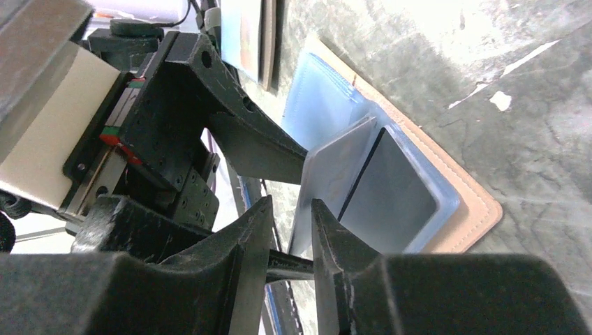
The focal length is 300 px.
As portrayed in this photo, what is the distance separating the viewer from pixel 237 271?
76 mm

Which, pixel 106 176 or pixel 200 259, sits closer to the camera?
pixel 200 259

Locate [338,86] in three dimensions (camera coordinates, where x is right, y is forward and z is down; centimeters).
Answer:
(2.4, 19.3, -5.1)

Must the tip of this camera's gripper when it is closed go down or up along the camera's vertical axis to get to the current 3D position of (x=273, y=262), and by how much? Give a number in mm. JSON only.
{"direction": "down", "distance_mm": 27}

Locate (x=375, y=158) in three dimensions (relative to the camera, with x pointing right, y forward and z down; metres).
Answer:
(0.042, 0.172, -0.005)

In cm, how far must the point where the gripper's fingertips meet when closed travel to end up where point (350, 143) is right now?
4.2

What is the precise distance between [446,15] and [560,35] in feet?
0.144

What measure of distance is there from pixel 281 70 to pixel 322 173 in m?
0.151

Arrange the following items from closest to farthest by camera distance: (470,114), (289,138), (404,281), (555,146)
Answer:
(404,281) < (555,146) < (470,114) < (289,138)

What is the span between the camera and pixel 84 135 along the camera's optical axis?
11.1 centimetres

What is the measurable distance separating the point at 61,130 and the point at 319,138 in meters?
0.153

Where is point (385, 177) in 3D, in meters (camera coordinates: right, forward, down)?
(0.046, 0.166, 0.006)

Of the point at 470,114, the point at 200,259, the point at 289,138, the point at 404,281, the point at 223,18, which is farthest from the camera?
the point at 223,18

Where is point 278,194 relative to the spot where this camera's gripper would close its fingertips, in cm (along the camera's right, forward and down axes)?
(-1.7, 15.9, 1.0)

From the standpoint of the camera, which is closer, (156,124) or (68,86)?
(68,86)

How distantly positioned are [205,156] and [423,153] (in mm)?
124

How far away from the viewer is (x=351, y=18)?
0.578 ft

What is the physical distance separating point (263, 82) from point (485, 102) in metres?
0.201

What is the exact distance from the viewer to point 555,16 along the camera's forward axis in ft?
0.306

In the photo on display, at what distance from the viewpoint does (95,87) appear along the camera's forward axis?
0.115 m

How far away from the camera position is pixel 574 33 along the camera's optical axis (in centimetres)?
9.0

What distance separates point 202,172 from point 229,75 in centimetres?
6.1

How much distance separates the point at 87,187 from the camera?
10.9cm

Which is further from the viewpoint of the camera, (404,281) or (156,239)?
(156,239)

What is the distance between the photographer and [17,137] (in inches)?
3.71

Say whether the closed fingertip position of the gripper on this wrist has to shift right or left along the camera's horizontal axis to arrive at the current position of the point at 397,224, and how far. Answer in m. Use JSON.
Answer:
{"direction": "right", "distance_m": 0.057}

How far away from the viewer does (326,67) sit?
0.670 feet
